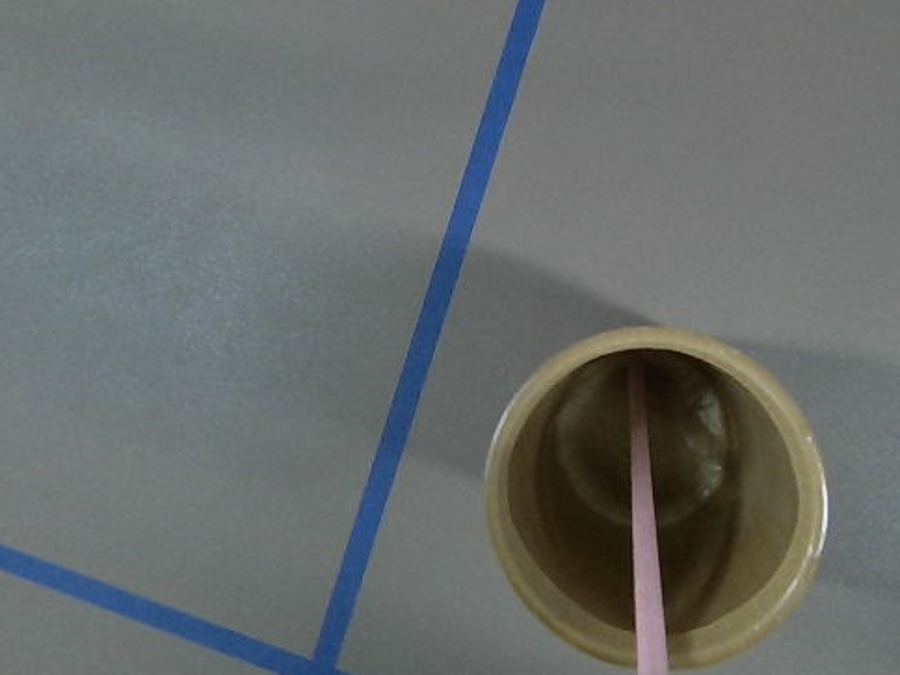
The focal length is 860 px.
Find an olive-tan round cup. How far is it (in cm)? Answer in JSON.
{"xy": [737, 463], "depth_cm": 30.3}
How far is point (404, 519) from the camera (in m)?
0.34
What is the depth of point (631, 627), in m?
0.21
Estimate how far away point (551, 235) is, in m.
0.34
